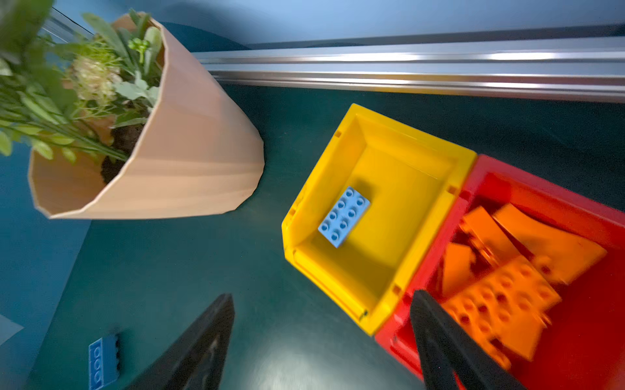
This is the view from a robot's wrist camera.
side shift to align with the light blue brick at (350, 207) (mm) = 45 right
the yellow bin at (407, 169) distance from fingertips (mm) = 208
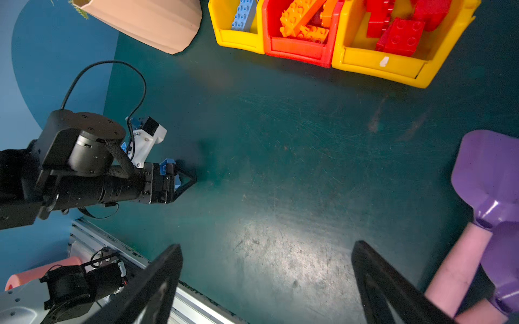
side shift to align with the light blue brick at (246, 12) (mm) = 23 left
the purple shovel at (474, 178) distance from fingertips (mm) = 256
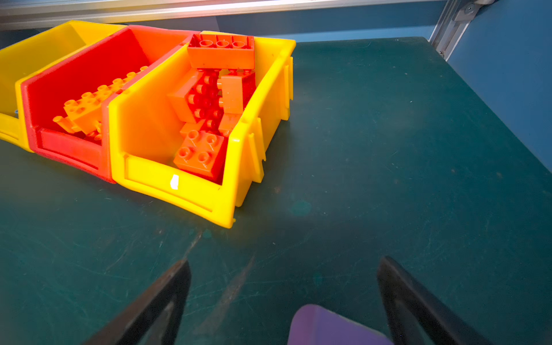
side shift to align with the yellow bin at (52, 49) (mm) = 312 left
